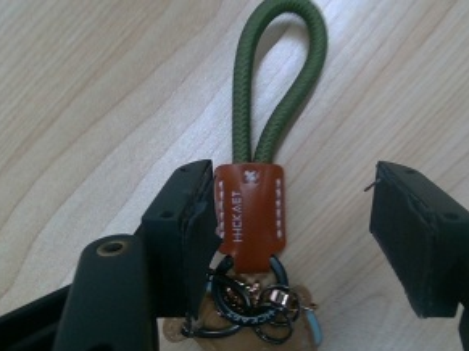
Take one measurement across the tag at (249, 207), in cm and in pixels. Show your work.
Physical span ≈ 4.0 cm
Edges: (248, 163), (252, 272)
Span in the image = √((252 − 248)² + (272 − 163)²) = 109 px
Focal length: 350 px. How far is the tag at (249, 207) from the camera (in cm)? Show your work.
Distance from the camera = focal length × physical span / span in the image = 350 × 4.0 / 109 = 12.8 cm
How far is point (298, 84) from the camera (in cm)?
13.3
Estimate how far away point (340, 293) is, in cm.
13.6
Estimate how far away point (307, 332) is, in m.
0.131
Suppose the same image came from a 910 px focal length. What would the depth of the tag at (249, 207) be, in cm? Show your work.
Distance from the camera = focal length × physical span / span in the image = 910 × 4.0 / 109 = 33.4 cm
